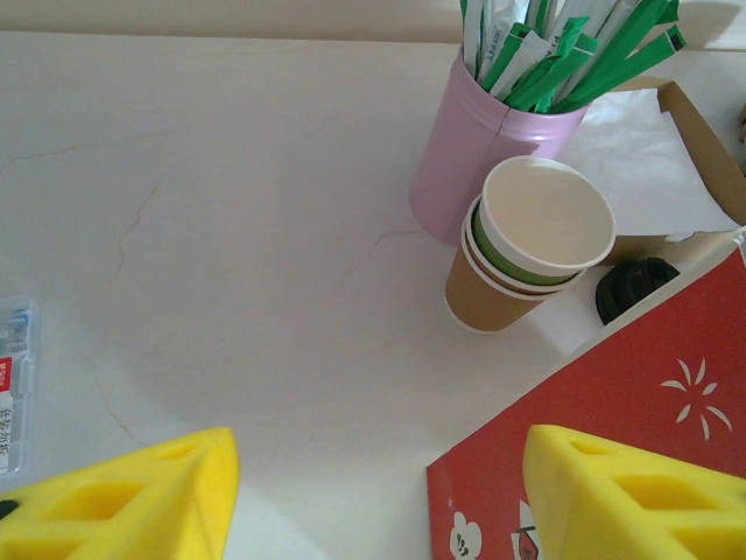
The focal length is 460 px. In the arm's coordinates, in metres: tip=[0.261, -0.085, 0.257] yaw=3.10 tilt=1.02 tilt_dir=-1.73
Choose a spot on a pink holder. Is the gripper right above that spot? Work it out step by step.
Pink holder: pixel (478, 133)
Where the gripper would land: (319, 529)
Gap right in the picture ≈ 0.092 m
Gap up in the picture ≈ 0.237 m
Picture right, in the arm's axes = (cos(yaw), sin(yaw)) = (cos(3.10), sin(3.10)) = (-0.999, 0.042)
Picture up, in the arm's axes = (-sin(yaw), cos(yaw)) = (-0.042, -0.999)
Move = gap right × picture right + gap up × picture up = 0.092 × (-0.999, 0.042) + 0.237 × (-0.042, -0.999) = (-0.102, -0.233) m
Target = tip + move = (0.261, -0.085) + (-0.102, -0.233) = (0.159, -0.318) m
Length of the move = √((-0.102)² + (-0.233)²) = 0.254 m
Lined up (within 0.02 m)? 0.254 ≥ 0.02, so no
